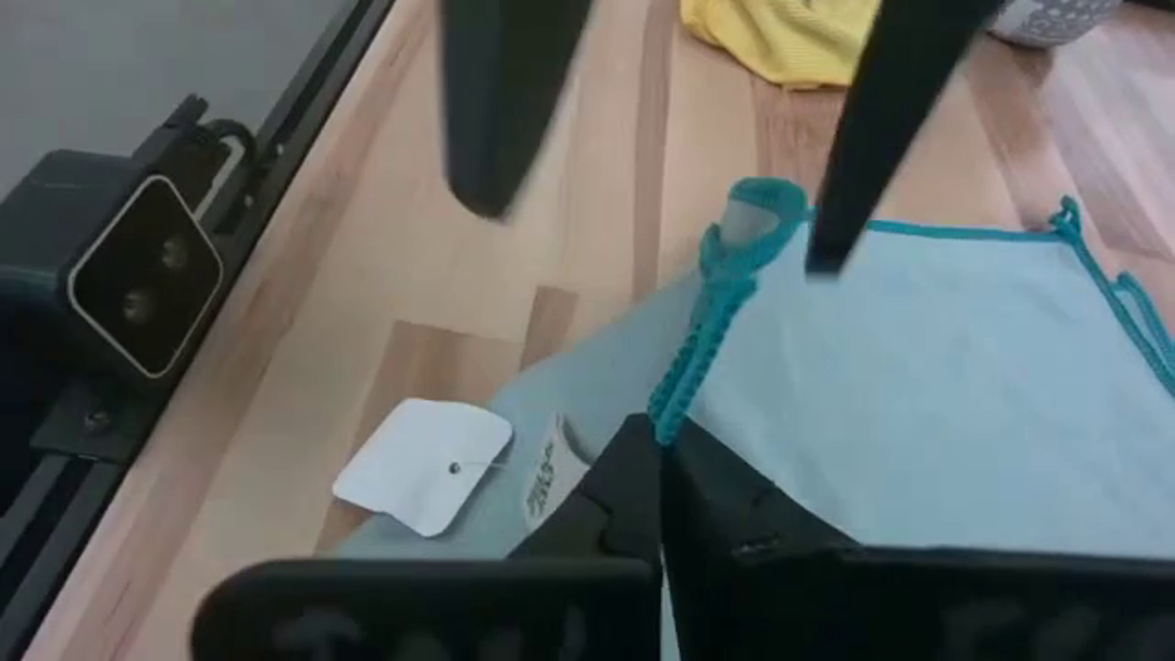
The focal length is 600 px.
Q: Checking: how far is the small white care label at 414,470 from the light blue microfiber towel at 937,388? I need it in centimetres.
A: 19 centimetres.
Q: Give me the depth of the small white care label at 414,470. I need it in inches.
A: 7 inches.
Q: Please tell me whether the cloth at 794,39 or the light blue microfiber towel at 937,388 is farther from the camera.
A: The cloth.
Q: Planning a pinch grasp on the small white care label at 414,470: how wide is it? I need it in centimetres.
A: 3 centimetres.
